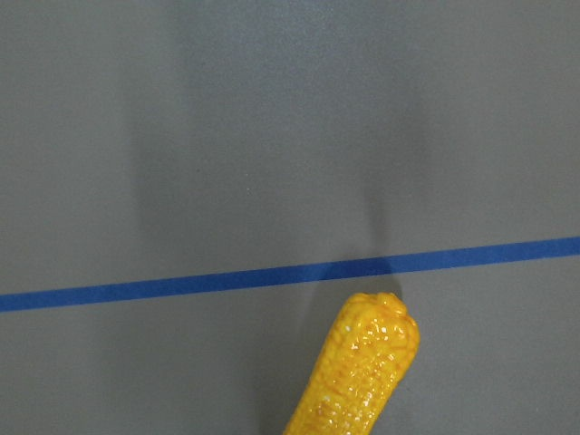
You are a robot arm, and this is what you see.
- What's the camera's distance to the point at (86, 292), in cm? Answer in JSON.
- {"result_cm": 24}
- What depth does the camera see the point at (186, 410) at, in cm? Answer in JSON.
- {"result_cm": 24}
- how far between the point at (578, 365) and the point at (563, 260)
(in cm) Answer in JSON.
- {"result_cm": 6}
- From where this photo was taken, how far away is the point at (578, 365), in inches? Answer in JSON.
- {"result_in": 9}
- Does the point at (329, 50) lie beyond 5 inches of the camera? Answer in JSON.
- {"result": true}
